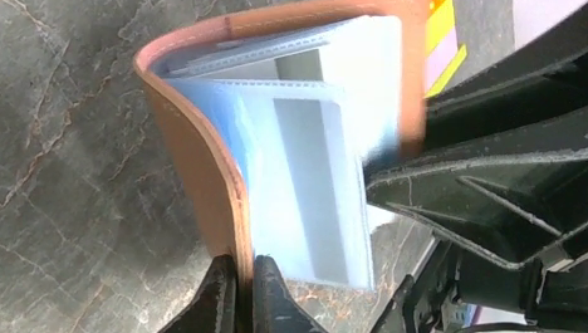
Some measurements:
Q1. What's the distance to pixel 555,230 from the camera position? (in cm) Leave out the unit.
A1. 20.4

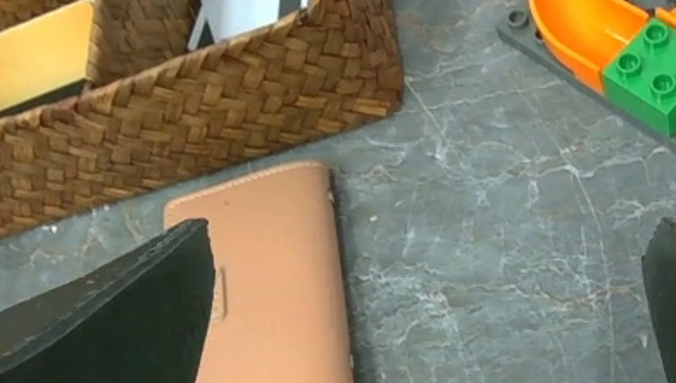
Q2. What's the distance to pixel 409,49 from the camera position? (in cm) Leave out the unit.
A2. 35.1

